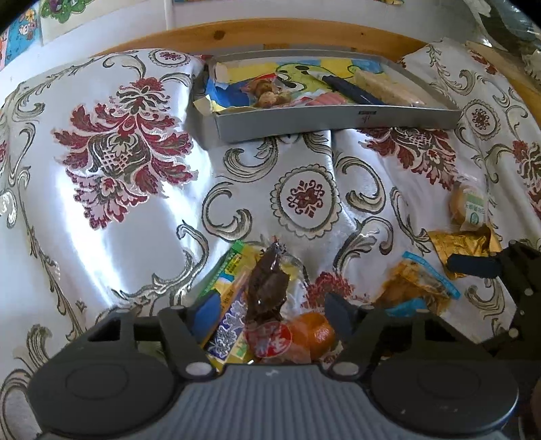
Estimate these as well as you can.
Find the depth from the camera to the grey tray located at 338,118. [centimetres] Approx. 25.1 cm.
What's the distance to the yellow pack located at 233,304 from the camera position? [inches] Approx. 6.4 in.
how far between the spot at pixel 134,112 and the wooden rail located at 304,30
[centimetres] Approx. 35.2 cm.
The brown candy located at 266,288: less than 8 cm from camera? No.
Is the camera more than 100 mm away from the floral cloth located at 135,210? Yes.
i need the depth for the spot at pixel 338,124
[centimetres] Approx. 26.0 cm.
